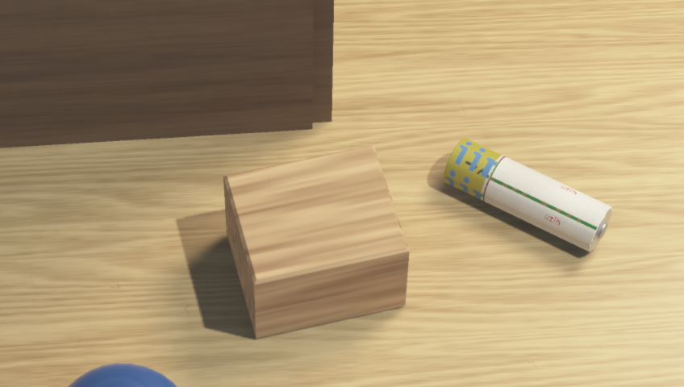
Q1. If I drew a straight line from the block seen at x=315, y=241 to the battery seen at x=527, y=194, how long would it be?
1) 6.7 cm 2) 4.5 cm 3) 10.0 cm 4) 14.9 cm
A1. 3

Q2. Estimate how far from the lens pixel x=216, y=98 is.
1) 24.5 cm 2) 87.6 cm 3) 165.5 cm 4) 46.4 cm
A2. 2

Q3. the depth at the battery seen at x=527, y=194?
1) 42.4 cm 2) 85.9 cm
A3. 2

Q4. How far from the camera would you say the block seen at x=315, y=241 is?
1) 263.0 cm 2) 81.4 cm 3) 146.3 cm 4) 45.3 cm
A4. 2

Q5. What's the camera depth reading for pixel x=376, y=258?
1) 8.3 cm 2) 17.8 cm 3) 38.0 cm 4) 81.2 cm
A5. 4

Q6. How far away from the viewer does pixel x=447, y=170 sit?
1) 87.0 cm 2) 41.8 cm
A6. 1

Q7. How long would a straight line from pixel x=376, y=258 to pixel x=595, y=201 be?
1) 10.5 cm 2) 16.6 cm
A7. 1

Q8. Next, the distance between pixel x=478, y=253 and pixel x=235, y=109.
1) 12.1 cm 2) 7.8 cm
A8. 1

